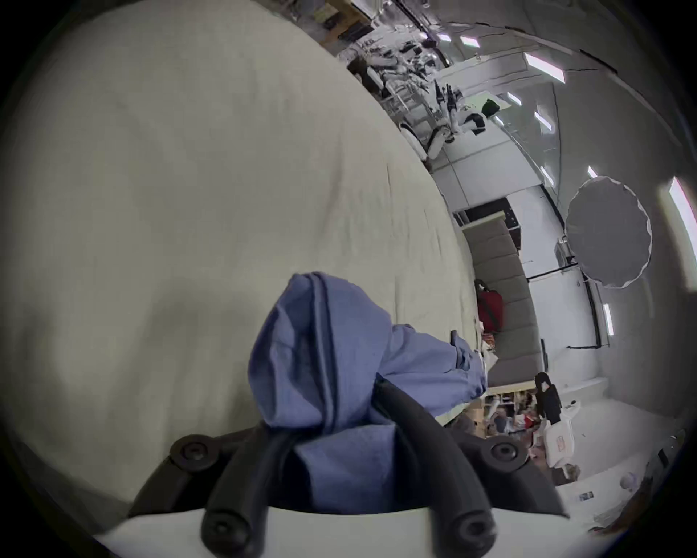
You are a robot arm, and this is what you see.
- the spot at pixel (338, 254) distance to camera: 223 millimetres
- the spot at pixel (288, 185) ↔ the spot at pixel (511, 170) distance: 3512 millimetres
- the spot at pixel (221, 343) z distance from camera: 114 millimetres
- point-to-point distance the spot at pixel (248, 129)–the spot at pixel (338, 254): 172 millimetres
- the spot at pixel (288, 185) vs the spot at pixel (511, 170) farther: the spot at pixel (511, 170)
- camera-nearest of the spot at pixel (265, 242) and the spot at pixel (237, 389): the spot at pixel (237, 389)
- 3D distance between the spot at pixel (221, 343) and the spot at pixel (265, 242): 86 millimetres
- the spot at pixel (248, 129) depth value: 164 millimetres
